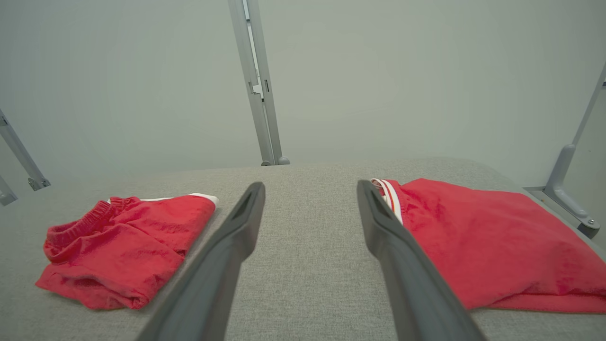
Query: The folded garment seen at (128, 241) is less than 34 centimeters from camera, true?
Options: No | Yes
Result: Yes
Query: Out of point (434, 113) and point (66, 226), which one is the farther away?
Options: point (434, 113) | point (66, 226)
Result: point (434, 113)
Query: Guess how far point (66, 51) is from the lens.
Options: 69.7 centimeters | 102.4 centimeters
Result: 69.7 centimeters
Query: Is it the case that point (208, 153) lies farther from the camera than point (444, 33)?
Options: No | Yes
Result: Yes
